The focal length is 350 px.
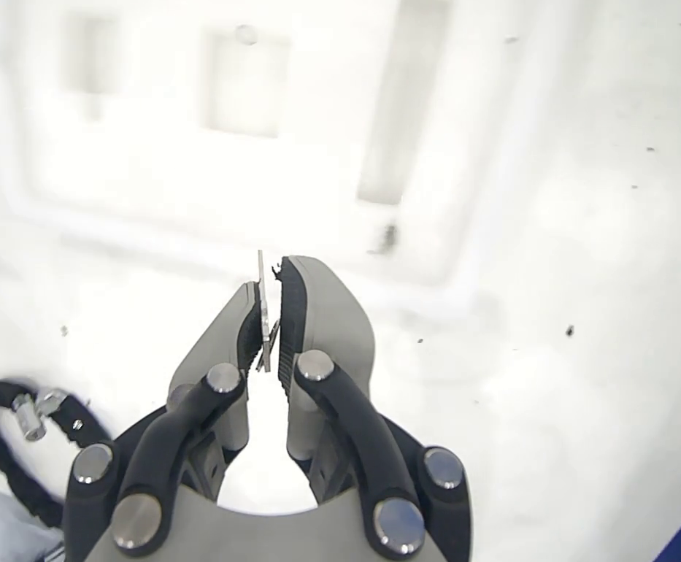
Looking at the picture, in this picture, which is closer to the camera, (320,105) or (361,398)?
(361,398)

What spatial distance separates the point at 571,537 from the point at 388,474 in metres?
0.34

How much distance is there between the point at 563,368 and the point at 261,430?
9.07 inches

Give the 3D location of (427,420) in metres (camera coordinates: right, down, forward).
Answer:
(0.063, 0.104, 0.271)

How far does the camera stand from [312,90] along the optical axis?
17.4 centimetres

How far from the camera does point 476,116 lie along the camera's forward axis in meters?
0.17

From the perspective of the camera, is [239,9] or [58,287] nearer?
[239,9]

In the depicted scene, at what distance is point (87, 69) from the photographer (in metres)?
0.17

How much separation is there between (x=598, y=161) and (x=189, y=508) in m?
0.25

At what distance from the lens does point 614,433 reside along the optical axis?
0.26 metres

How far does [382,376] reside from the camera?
26.2 cm

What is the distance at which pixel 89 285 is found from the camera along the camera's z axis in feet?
0.85

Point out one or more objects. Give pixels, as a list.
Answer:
- thin metal key (261,303)

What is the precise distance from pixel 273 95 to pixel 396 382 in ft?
0.68

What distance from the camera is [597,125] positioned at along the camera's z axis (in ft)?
0.65

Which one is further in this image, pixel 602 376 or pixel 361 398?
pixel 602 376

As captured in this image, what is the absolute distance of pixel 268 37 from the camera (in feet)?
0.55

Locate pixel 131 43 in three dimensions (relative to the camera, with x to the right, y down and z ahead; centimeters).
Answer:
(-11.2, -12.9, 16.7)
